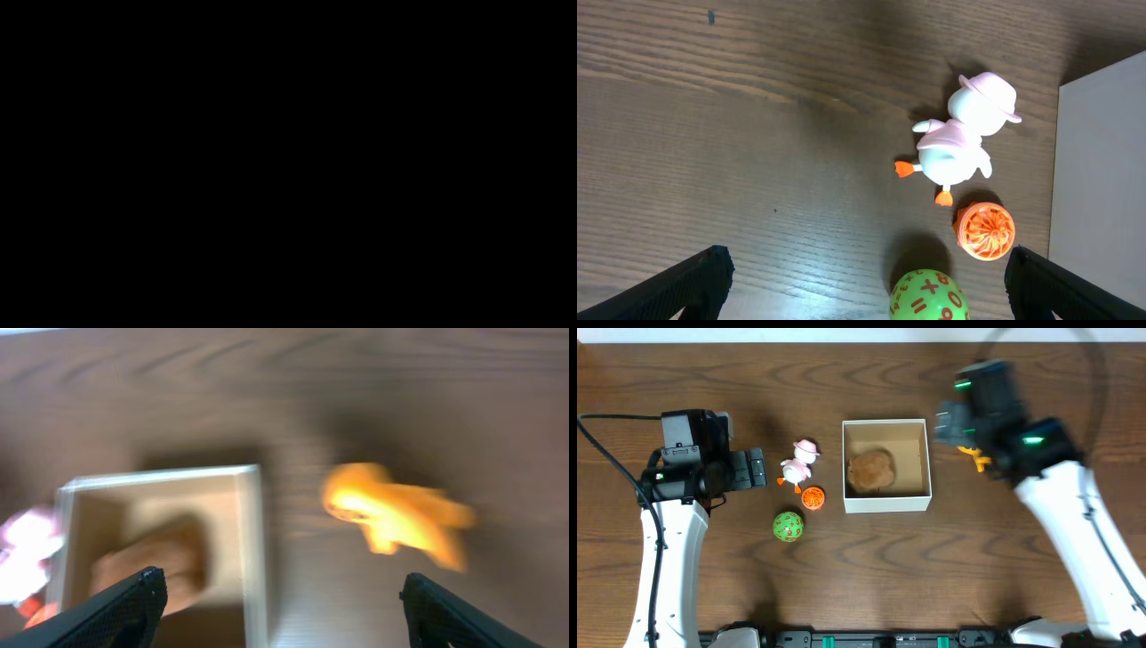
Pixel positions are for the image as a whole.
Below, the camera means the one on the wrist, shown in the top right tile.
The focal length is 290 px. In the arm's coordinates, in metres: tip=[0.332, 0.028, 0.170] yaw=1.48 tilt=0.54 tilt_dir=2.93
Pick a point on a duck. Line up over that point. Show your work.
Duck: at (960, 141)
Where the gripper would land: (848, 210)
Gap right in the picture ≈ 0.091 m
Gap up in the picture ≈ 0.061 m
Picture right, in the arm's axes = (cos(yaw), sin(yaw)) = (cos(1.48), sin(1.48)) = (0.091, 0.996)
Picture up, in the arm's axes = (-sin(yaw), cos(yaw)) = (-0.996, 0.091)
Move = gap right × picture right + gap up × picture up = 0.091 × (0.091, 0.996) + 0.061 × (-0.996, 0.091) = (-0.052, 0.096) m
New position = tip + move = (0.332, 0.028) + (-0.052, 0.096) = (0.280, 0.124) m
Distance to move = √((-0.052)² + 0.096²) = 0.109 m
Lined up before moving (within 0.02 m)? 0.109 ≥ 0.02, so no
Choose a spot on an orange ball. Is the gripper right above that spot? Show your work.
Orange ball: at (985, 230)
Where the gripper would land: (848, 210)
Gap right in the picture ≈ 0.122 m
Gap up in the picture ≈ -0.015 m
Picture right, in the arm's axes = (cos(yaw), sin(yaw)) = (cos(1.48), sin(1.48)) = (0.091, 0.996)
Picture up, in the arm's axes = (-sin(yaw), cos(yaw)) = (-0.996, 0.091)
Move = gap right × picture right + gap up × picture up = 0.122 × (0.091, 0.996) + (-0.015) × (-0.996, 0.091) = (0.026, 0.120) m
New position = tip + move = (0.332, 0.028) + (0.026, 0.120) = (0.358, 0.148) m
Distance to move = √(0.026² + 0.120²) = 0.123 m
Lined up (within 0.02 m)? 0.123 ≥ 0.02, so no
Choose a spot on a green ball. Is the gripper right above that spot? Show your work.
Green ball: at (929, 298)
Where the gripper would land: (848, 210)
Gap right in the picture ≈ 0.062 m
Gap up in the picture ≈ -0.061 m
Picture right, in the arm's axes = (cos(yaw), sin(yaw)) = (cos(1.48), sin(1.48)) = (0.091, 0.996)
Picture up, in the arm's axes = (-sin(yaw), cos(yaw)) = (-0.996, 0.091)
Move = gap right × picture right + gap up × picture up = 0.062 × (0.091, 0.996) + (-0.061) × (-0.996, 0.091) = (0.066, 0.056) m
New position = tip + move = (0.332, 0.028) + (0.066, 0.056) = (0.398, 0.084) m
Distance to move = √(0.066² + 0.056²) = 0.087 m
Lined up (within 0.02 m)? 0.087 ≥ 0.02, so no
